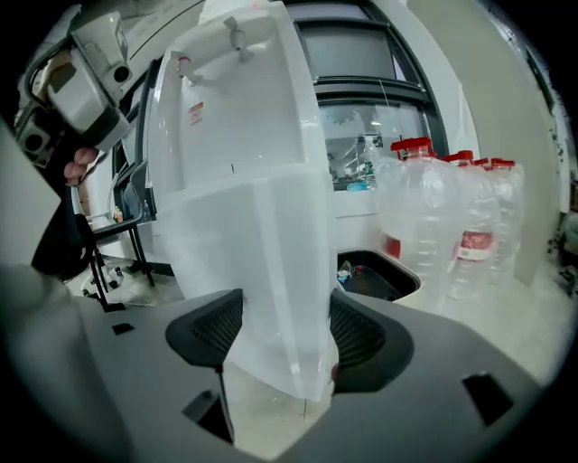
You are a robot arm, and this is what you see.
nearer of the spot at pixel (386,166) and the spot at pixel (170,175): the spot at pixel (170,175)
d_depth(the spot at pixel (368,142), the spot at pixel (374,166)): 4.1 in
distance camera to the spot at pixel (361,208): 19.0 in
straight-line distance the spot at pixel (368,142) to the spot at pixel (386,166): 9.8 in
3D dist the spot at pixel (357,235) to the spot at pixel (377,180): 8.5 in
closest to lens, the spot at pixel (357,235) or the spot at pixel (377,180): the spot at pixel (377,180)
